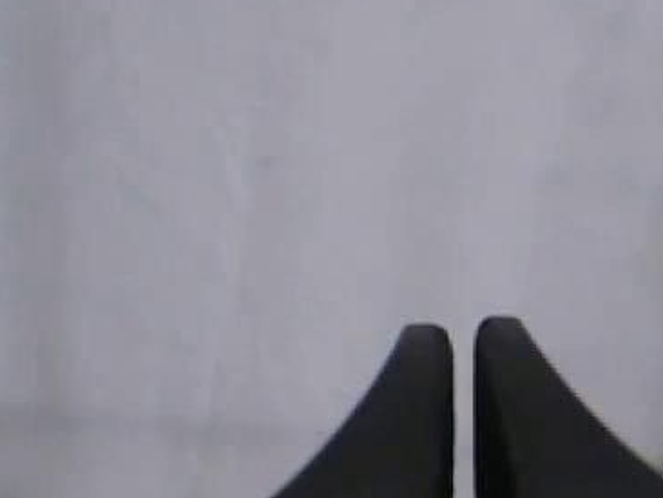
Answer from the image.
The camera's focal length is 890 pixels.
<question>What's the depth of the point at [129, 178] in this frame? In millimeters, please.</question>
<answer>Approx. 868 mm.</answer>
<question>please estimate depth for the point at [564, 364]
In millimeters, please.</question>
<answer>Approx. 905 mm.</answer>
<question>How far is the point at [198, 497] from the point at [564, 364]? In millimeters, please.</question>
<answer>Approx. 397 mm.</answer>
<question>Depth reading at the point at [252, 256]? In millimeters, please.</question>
<answer>Approx. 885 mm.</answer>
<question>I need the actual distance from the point at [252, 256] to the point at [129, 178], not the on-screen one. In millimeters, please.</question>
<answer>Approx. 137 mm.</answer>
<question>Is it more than 400 mm from the camera to the point at [51, 203]? True or false?</question>
<answer>True.</answer>
<question>Give me the range from the camera to the point at [484, 158]. In millimeters, please.</question>
<answer>Approx. 851 mm.</answer>
<question>Determine the distance from the point at [51, 203] to the point at [484, 158]. In millimeters, please.</question>
<answer>Approx. 412 mm.</answer>
